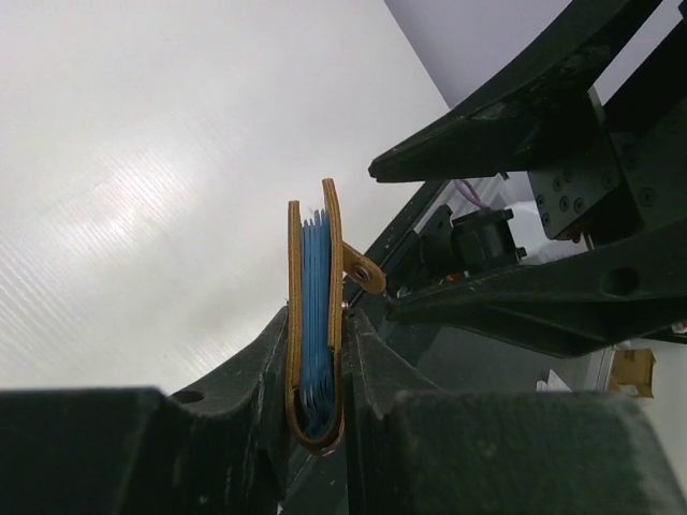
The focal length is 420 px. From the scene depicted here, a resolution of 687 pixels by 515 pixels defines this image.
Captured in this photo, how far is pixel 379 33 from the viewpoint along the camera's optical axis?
0.660m

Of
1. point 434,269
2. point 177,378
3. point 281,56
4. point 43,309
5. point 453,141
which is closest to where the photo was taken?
point 453,141

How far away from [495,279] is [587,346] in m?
0.055

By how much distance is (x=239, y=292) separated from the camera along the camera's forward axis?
0.426 metres

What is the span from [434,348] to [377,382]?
0.529 meters

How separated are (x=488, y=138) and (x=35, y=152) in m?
0.357

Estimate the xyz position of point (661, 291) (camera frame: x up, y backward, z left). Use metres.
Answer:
(-0.007, -0.109, -0.083)

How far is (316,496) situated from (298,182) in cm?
34.4

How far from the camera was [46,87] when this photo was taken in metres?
0.354

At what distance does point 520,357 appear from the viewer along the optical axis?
715 millimetres

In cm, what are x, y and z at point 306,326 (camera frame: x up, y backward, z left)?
(-1.7, -11.5, 1.1)

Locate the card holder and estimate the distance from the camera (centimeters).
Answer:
[313, 323], 11.3 centimeters

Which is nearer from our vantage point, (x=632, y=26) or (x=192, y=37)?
(x=632, y=26)

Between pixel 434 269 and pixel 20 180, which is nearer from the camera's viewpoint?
pixel 20 180

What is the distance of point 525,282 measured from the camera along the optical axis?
0.441 feet

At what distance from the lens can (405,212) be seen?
0.612 meters

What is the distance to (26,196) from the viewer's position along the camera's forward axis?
32.9cm

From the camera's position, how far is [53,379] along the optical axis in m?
0.317
